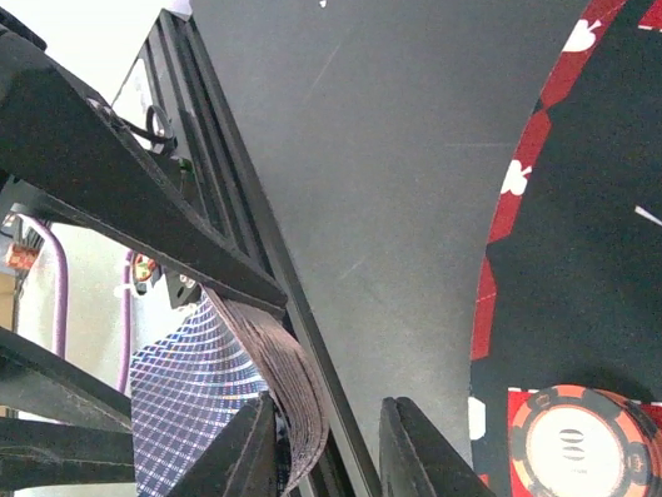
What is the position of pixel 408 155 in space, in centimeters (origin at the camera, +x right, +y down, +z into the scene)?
(3.9, -4.7, 24.8)

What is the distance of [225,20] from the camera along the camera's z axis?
0.453m

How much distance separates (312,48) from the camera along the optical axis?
336 mm

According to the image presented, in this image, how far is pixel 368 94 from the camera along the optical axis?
281 millimetres

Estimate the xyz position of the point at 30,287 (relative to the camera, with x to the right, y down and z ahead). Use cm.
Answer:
(-49.0, 6.3, 77.7)

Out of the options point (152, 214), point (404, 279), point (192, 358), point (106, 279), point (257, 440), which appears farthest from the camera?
point (106, 279)

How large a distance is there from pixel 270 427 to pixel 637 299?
0.438 ft

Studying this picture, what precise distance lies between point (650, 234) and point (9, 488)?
0.189 meters

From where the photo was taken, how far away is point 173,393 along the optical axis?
0.421 ft

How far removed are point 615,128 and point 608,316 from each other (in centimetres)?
6.7

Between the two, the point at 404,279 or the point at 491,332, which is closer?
the point at 491,332

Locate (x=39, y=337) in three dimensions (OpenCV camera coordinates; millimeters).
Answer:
(-409, 125, 667)

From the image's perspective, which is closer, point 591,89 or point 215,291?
point 215,291

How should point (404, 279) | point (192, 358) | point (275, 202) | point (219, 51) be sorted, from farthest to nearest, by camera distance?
point (219, 51)
point (275, 202)
point (404, 279)
point (192, 358)

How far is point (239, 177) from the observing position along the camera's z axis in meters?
0.372

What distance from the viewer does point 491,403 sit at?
0.186 m

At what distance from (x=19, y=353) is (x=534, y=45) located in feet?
0.726

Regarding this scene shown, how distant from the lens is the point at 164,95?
50.8cm

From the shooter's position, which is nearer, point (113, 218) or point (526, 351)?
point (113, 218)

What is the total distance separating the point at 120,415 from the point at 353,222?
16.6 cm

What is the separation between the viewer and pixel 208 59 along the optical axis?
48.2cm

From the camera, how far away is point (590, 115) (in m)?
0.184

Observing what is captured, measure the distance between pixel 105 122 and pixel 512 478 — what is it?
0.171m
